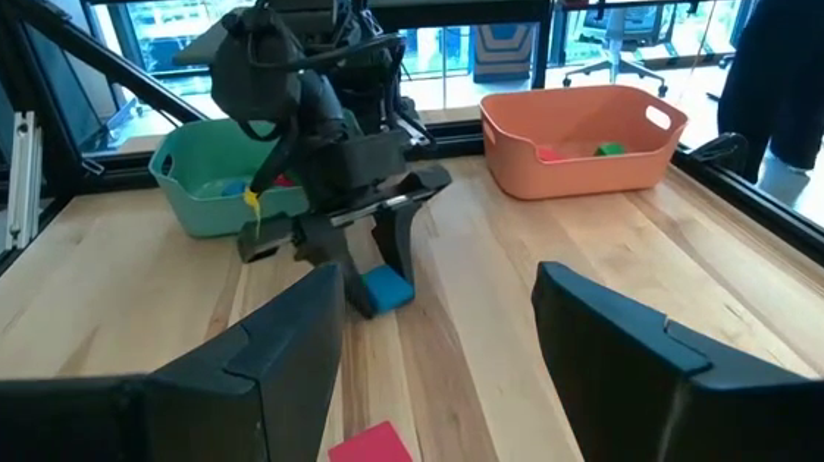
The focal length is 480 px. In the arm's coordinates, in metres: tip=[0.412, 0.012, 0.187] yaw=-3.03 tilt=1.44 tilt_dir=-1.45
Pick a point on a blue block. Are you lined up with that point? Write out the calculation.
Blue block: pixel (391, 292)
Where the gripper would land if it went straight down: below the image
Offset right in the image ≈ -0.025 m
Offset up in the image ≈ 0.207 m
Image right, in the arm's axes = (cos(yaw), sin(yaw)) = (cos(-3.03), sin(-3.03)) = (-0.994, -0.111)
Image up, in the arm's axes = (-sin(yaw), cos(yaw)) = (0.111, -0.994)
Move = offset right × image right + offset up × image up = -0.025 × (-0.994, -0.111) + 0.207 × (0.111, -0.994) = (0.048, -0.203) m
New position = tip + move = (0.412, 0.012) + (0.048, -0.203) = (0.460, -0.191) m
Distance to move = √(0.048² + (-0.203)²) = 0.209 m
Lined up (within 0.02 m)? 0.209 ≥ 0.02, so no
